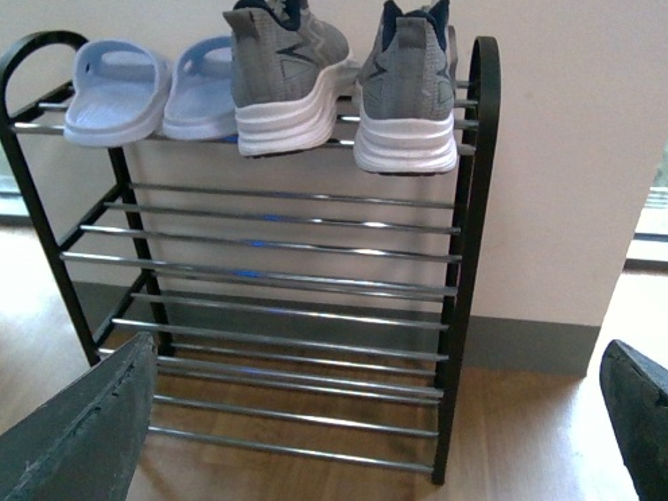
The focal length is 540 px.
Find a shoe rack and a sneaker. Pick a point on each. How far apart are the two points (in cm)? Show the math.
Shoe rack: at (268, 393), depth ~ 89.9 cm
Sneaker: at (295, 68), depth ~ 47.4 cm
Difference across the image ~ 42.3 cm
Depth difference = 89.9 - 47.4 = 42.5 cm
Distance = sqrt(difference across the image**2 + depth difference**2) = sqrt(42.3**2 + 42.5**2) = 60.0 cm
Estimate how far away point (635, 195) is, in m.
0.675
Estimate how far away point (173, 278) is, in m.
0.911
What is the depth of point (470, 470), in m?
0.783
